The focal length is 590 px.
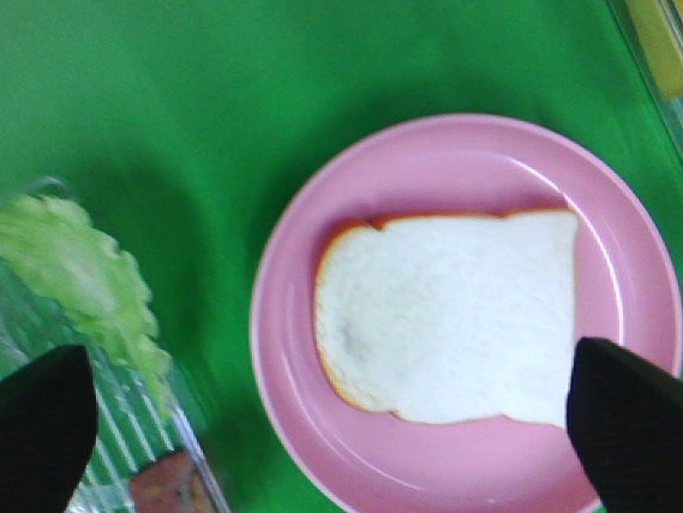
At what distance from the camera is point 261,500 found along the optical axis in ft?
1.067

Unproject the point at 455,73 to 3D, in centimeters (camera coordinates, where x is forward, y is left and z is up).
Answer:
(30.5, -5.9, 9.5)

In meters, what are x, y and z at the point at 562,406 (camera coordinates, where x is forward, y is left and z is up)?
(0.301, -0.109, -0.074)

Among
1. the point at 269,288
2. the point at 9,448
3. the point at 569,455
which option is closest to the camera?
the point at 9,448

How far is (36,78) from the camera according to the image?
0.967 ft

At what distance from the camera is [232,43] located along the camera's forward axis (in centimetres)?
29.8

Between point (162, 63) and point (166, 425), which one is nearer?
point (162, 63)

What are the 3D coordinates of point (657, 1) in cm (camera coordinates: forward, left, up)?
(27.3, -14.6, 11.8)

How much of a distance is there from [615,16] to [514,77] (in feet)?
0.198

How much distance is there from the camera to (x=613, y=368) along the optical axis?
0.107m

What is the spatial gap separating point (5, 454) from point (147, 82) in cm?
24.4

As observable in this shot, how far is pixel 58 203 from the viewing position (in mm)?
225

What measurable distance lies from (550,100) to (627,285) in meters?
0.103

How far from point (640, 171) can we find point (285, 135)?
0.188 m

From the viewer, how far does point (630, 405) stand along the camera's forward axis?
0.102 metres

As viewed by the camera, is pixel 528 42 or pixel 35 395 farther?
pixel 528 42

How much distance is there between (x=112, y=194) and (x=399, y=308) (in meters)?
0.158

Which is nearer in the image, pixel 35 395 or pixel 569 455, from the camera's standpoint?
pixel 35 395

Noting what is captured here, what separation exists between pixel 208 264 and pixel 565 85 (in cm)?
20.9

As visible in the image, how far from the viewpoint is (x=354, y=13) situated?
0.981 feet

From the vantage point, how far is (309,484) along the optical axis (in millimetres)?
325

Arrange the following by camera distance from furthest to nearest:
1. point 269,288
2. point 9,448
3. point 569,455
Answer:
point 569,455, point 269,288, point 9,448

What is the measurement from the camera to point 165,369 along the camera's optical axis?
0.774 feet
